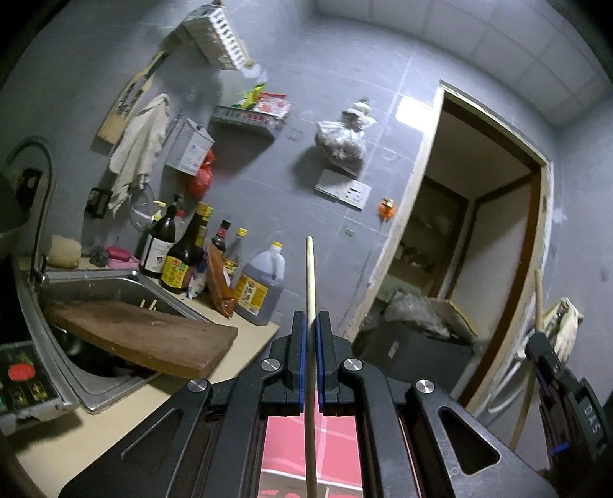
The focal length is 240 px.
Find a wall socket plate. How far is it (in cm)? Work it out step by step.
Position in the image: (352, 192)
Edge pixels: (319, 177), (367, 199)
Size in the image = √((367 − 319)² + (199 − 177)²) = 53 px
Physical size ≈ 17.3 cm
Depth = focal length × physical size ÷ size in the image = 240 × 17.3 ÷ 53 = 78.3 cm
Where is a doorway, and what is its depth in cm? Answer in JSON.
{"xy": [467, 244], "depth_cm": 171.7}
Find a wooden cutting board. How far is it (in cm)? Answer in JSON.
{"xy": [171, 344], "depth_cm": 29.9}
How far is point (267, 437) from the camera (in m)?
0.251
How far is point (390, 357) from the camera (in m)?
1.138
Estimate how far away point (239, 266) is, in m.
0.783
